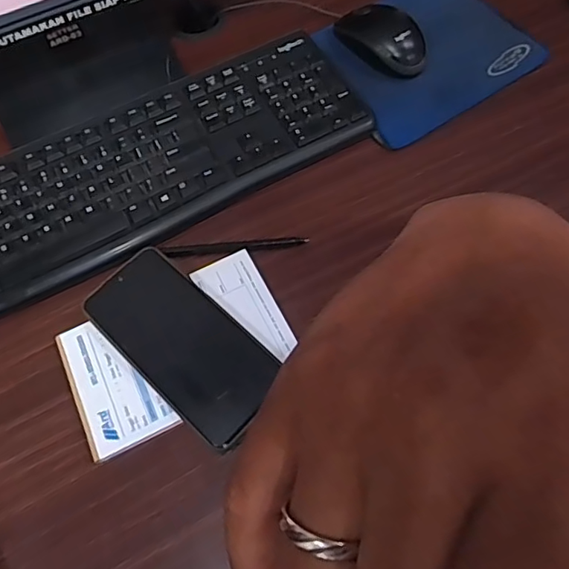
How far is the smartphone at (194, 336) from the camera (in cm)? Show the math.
Edge pixels: (107, 279), (256, 413)
Physical size across the line of sight ≈ 15.3 cm
Size in pixels = √((256 − 107)² + (413 − 279)²) = 200 px
Focal length ≈ 540 px
Depth = focal length × physical size / size in pixels = 540 × 15.3 / 200 = 41.3 cm
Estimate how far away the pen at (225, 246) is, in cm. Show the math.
Edge pixels: (162, 252), (308, 241)
Physical size across the line of sight ≈ 12.6 cm
Size in pixels = √((308 − 162)² + (252 − 241)²) = 146 px
Depth = focal length × physical size / size in pixels = 540 × 12.6 / 146 = 46.6 cm
